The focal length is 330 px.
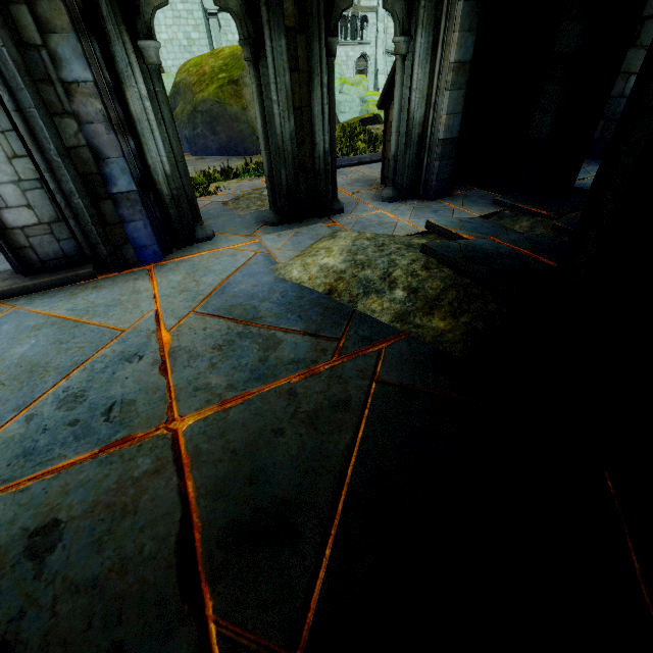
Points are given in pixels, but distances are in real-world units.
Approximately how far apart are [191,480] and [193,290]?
2287 mm

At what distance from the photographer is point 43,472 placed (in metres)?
2.01

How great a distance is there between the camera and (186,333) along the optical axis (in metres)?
3.06

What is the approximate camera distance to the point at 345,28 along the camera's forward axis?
3244cm

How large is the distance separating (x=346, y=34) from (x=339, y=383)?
4228 cm

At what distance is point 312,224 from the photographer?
16.6 ft

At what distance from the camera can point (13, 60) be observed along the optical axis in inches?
111

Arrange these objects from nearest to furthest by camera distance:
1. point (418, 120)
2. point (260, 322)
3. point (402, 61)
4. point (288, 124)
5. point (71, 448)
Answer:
point (71, 448), point (260, 322), point (288, 124), point (402, 61), point (418, 120)

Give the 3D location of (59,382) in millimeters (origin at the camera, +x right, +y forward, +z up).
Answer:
(-2142, 2621, -446)

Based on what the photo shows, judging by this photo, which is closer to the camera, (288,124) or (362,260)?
(362,260)

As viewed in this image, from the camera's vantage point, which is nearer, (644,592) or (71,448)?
(644,592)

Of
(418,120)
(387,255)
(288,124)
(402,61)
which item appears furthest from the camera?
(418,120)

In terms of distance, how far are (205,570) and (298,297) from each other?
242 centimetres

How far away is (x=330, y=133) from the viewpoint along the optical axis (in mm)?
4820

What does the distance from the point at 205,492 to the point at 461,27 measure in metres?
6.15

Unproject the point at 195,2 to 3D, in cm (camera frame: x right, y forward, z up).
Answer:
(-816, 2033, 2017)

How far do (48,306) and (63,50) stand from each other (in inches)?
96.2

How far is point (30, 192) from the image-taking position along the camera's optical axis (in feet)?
11.3

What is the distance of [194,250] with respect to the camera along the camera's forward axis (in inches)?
178

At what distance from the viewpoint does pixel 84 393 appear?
251cm

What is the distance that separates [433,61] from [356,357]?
4800mm

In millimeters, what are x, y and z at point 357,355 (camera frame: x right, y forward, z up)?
(259, 2713, -242)

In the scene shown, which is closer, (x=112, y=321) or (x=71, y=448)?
(x=71, y=448)
